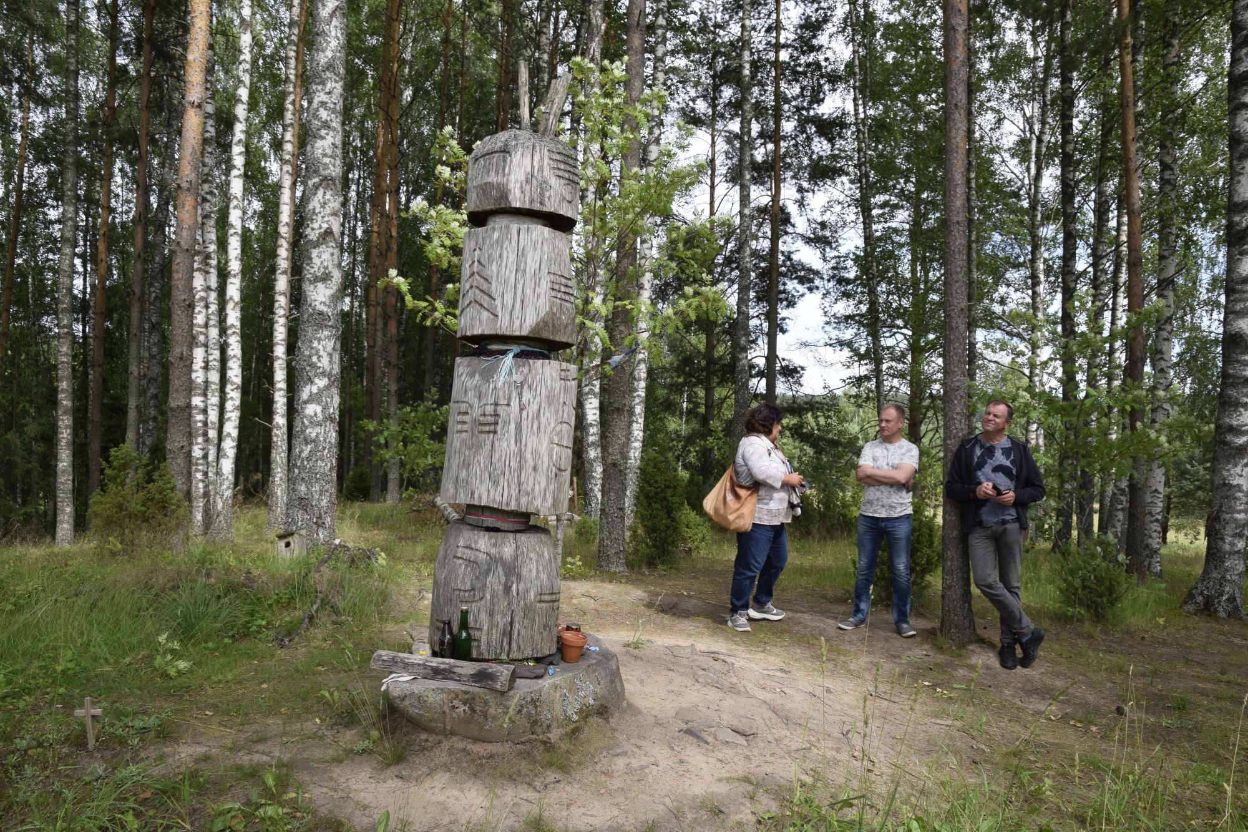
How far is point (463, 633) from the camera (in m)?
3.600
